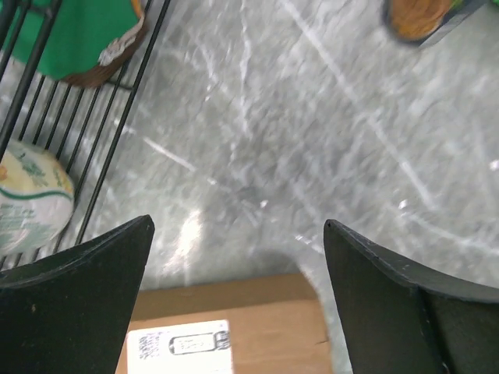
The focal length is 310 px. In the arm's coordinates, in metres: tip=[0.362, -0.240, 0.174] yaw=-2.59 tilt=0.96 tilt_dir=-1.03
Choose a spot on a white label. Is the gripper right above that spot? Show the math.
White label: at (196, 348)
Spot straight below the gripper: (240, 219)
Offset right in the picture: about -0.030 m
Offset up in the picture: about -0.094 m
Picture right, in the arm's axes = (cos(yaw), sin(yaw)) = (cos(-2.59), sin(-2.59)) = (-0.852, -0.524)
Picture up, in the arm's axes = (-sin(yaw), cos(yaw)) = (0.524, -0.852)
Move = offset right * picture right + offset up * picture up = -0.030 * (-0.852, -0.524) + (-0.094) * (0.524, -0.852) = (-0.024, 0.096) m
New position = tip + move = (0.362, -0.240) + (-0.024, 0.096) = (0.338, -0.144) m
Distance to move = sqrt((-0.024)^2 + 0.096^2) = 0.099 m
Lined up (within 0.02 m)? 0.099 >= 0.02, so no
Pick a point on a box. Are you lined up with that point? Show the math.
Box: at (270, 315)
Spot straight below the gripper: (240, 219)
Offset right in the picture: about 0.025 m
Offset up in the picture: about -0.070 m
Picture right, in the arm's axes = (cos(yaw), sin(yaw)) = (cos(-2.59), sin(-2.59)) = (-0.852, -0.524)
Picture up, in the arm's axes = (-sin(yaw), cos(yaw)) = (0.524, -0.852)
Move = offset right * picture right + offset up * picture up = 0.025 * (-0.852, -0.524) + (-0.070) * (0.524, -0.852) = (-0.058, 0.047) m
New position = tip + move = (0.362, -0.240) + (-0.058, 0.047) = (0.304, -0.193) m
Distance to move = sqrt((-0.058)^2 + 0.047^2) = 0.075 m
Lined up (within 0.02 m)? 0.075 >= 0.02, so no
